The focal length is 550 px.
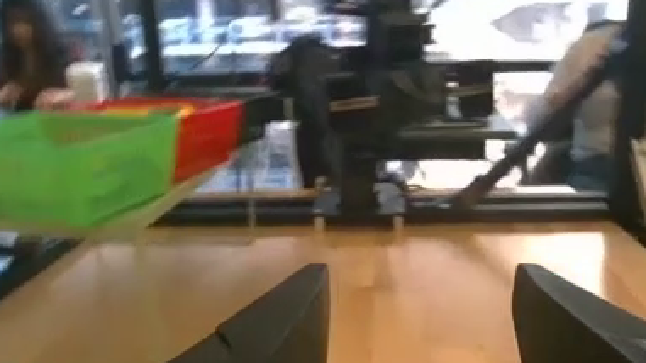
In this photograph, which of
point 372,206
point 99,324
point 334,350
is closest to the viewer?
point 334,350

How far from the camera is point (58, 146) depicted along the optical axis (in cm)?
36.3

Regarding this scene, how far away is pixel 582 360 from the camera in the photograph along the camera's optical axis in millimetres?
74

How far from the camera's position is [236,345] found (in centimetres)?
7.1

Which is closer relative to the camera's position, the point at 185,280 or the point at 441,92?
the point at 441,92

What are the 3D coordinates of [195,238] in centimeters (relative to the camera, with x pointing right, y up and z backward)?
(-16.7, -7.6, -74.5)

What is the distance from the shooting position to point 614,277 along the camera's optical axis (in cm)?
56.5

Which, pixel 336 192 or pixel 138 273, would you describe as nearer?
pixel 138 273

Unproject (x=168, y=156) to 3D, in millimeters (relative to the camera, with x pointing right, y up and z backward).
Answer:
(-120, 19, -442)

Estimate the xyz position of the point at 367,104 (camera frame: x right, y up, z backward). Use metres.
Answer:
(0.047, 0.080, -0.572)

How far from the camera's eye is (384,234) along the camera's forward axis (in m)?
0.726

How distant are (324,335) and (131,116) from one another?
15.58 inches

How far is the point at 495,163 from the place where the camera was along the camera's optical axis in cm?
73.3

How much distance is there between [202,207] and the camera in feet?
2.658

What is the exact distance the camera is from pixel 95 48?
3.248 metres

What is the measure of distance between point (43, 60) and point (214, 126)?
7.993ft

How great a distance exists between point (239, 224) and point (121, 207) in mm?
386

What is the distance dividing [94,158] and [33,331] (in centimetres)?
24.7

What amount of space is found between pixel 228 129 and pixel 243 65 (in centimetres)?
71.5

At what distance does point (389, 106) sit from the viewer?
567mm

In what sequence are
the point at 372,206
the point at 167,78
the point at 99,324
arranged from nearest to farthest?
the point at 99,324
the point at 372,206
the point at 167,78

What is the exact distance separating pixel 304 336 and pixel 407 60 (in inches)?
21.09

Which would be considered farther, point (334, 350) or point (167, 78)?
point (167, 78)
